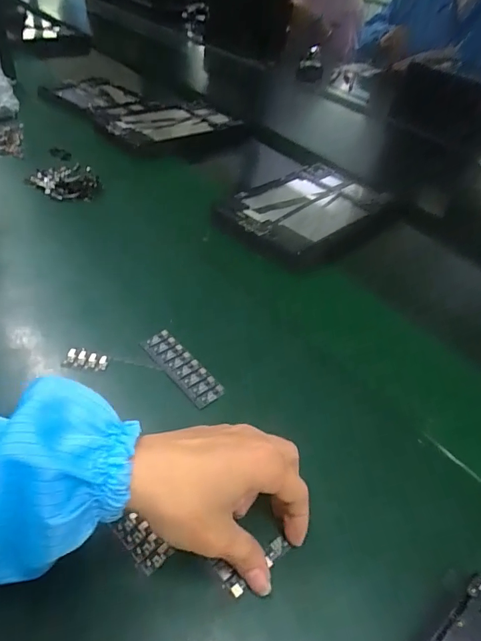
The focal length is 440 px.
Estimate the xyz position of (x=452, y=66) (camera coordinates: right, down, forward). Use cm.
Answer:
(44.1, -52.9, 92.7)

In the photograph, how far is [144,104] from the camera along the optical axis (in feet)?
2.769

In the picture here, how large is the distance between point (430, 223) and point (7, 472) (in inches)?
26.15

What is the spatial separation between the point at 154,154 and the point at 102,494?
0.658m

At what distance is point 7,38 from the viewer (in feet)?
3.948

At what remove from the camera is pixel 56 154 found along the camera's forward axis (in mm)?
683

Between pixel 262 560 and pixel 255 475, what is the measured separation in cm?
6.0

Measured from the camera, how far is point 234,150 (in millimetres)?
801

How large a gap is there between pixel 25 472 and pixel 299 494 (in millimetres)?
156

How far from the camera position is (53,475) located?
198 millimetres

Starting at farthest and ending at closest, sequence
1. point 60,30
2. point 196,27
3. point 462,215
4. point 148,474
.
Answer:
point 196,27 → point 60,30 → point 462,215 → point 148,474

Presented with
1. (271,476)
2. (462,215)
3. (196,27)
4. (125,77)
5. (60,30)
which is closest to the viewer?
(271,476)

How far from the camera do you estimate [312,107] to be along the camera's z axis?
1243mm

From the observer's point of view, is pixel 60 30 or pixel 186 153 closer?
pixel 186 153

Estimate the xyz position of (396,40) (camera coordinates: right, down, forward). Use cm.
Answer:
(45.3, -81.2, 128.7)

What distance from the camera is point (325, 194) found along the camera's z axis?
63.0cm

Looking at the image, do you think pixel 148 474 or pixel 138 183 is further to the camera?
pixel 138 183

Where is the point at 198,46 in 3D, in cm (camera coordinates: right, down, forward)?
(-14.5, -95.7, 155.1)

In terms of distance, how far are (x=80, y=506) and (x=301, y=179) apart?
1.840 feet

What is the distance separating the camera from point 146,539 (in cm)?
28.6

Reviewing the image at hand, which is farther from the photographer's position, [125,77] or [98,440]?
[125,77]

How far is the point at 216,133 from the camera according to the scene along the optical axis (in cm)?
76.7

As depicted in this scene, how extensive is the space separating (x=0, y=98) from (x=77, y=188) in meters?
0.334
